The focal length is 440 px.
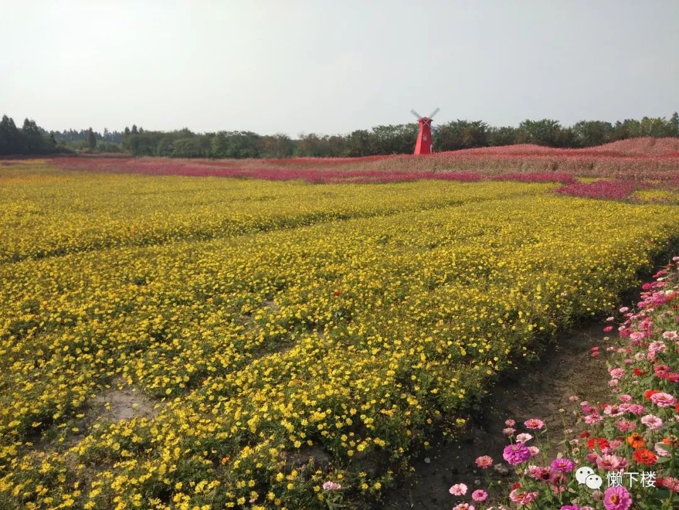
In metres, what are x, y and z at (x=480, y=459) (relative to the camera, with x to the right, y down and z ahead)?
(1.15, 1.67, 3.62)

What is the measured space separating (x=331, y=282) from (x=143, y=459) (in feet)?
16.6

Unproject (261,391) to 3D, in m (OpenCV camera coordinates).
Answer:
(-0.92, 1.61, 5.21)

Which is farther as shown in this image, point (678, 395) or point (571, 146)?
point (571, 146)

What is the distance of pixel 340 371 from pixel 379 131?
74773 millimetres

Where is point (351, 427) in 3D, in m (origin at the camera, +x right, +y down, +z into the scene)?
(0.13, 1.87, 4.77)

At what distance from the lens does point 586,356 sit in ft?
22.2

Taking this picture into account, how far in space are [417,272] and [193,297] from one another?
4560mm

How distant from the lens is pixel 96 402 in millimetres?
5453

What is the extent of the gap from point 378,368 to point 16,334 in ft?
19.0

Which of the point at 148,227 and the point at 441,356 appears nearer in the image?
the point at 441,356

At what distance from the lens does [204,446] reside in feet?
14.4

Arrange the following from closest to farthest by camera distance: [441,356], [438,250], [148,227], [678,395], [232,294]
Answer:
[678,395] < [441,356] < [232,294] < [438,250] < [148,227]

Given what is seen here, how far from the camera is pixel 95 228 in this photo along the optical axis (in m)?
14.0

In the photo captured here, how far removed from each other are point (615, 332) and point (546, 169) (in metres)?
27.5

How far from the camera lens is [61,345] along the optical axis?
6602 mm

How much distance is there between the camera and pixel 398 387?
5316 millimetres

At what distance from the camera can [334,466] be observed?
4.39 m

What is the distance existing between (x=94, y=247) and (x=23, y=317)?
541 centimetres

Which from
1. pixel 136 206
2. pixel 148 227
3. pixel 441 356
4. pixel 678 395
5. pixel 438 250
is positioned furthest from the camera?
pixel 136 206

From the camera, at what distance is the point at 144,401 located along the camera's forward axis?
18.0ft

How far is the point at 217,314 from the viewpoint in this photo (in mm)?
7531

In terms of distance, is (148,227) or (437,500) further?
(148,227)
